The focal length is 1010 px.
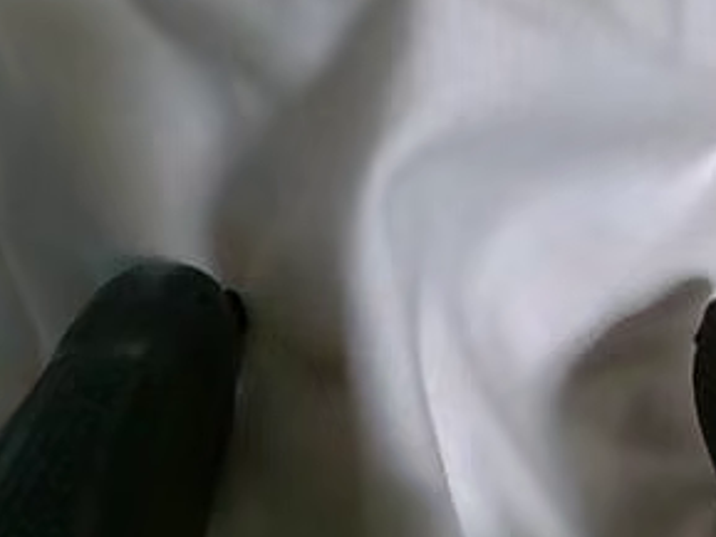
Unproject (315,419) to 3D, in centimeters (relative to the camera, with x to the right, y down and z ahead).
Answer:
(-0.4, 1.4, 9.2)

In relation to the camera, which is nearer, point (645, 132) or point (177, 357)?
point (177, 357)

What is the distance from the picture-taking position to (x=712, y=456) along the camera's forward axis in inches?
3.85

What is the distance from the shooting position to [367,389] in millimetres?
88

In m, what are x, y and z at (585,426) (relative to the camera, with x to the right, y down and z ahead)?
(0.023, 0.016, 0.101)

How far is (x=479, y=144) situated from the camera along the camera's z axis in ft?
0.315

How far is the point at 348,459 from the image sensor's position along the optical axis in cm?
8.9

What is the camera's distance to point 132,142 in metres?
0.099

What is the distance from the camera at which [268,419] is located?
95 millimetres

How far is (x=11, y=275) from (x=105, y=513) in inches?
2.09

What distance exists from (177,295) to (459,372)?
0.088 ft

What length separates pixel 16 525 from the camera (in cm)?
6.3

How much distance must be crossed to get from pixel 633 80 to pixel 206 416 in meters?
0.059

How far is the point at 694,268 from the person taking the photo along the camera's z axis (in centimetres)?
11.1

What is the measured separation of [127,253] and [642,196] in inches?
2.17

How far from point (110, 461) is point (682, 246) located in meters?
0.069

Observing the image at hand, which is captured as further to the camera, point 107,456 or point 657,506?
point 657,506

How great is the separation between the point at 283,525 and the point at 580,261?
0.040m

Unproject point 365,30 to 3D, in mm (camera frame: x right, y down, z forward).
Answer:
(1, -23, 94)

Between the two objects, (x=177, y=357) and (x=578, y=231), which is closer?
(x=177, y=357)

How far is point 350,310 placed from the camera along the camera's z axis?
0.089m
